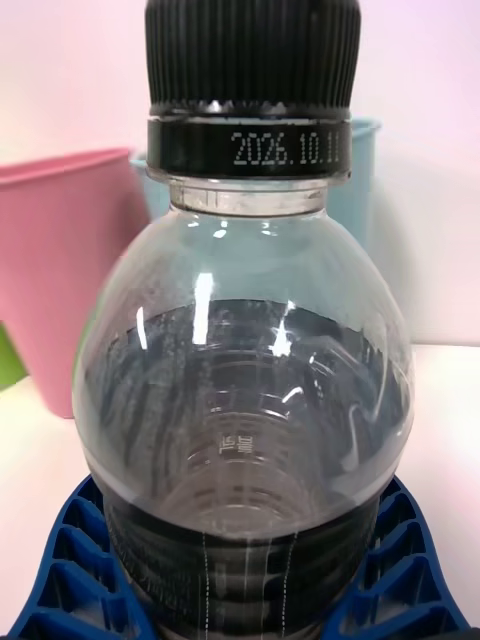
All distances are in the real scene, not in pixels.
How far are pixel (431,285) and pixel (59,229) from each other? Tell me briefly. approx 0.333 meters
Please report the distance between the lens and pixel (16,275). Tell me briefly. Looks like 0.303 meters.
Is pixel (59,229) out past 0.15 meters from the camera? (Y/N) Y
Along the viewing direction, how far away is pixel (129,116)? Answer in a sentence. Its depth is about 0.373 meters.
Which is nearer to us in this shot, pixel (407,147) or pixel (431,285)? Answer in a sentence. Pixel (407,147) is closest.
What's the length of the vector from pixel (407,147) to pixel (16,275)? Tell me briefly. roughly 0.332 meters
